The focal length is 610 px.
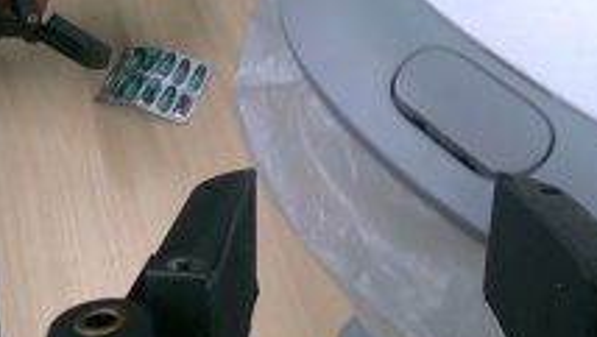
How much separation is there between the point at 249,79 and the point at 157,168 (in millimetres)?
277

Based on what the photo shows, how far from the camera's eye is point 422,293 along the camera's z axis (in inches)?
6.00

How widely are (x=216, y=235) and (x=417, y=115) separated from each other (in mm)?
78

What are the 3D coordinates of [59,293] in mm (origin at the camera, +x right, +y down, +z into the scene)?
(-156, 82, 399)

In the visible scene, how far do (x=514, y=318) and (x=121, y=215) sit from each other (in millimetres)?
366

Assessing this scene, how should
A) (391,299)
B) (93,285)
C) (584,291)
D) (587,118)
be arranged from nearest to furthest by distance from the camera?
(584,291) → (587,118) → (391,299) → (93,285)

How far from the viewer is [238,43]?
19.14 inches

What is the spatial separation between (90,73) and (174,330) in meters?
0.451

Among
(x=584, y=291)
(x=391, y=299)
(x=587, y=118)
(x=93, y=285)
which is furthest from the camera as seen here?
(x=93, y=285)

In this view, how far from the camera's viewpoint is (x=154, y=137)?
45.2 centimetres

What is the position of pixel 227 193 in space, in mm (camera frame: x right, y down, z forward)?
(-11, 4, 95)

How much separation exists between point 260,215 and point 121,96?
146 millimetres

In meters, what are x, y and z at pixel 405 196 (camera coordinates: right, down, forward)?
(0.027, 0.007, 0.150)

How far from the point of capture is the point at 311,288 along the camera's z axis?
384 mm

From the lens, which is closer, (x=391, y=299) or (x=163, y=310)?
(x=163, y=310)

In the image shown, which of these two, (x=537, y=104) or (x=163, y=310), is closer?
(x=163, y=310)

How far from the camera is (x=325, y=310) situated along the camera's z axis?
1.233ft

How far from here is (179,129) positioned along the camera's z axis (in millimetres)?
453

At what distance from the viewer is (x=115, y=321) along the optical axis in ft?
0.226

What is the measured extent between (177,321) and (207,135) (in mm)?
382

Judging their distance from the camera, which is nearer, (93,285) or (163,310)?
(163,310)

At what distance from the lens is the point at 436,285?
0.494 feet

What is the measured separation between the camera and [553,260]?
0.078 metres
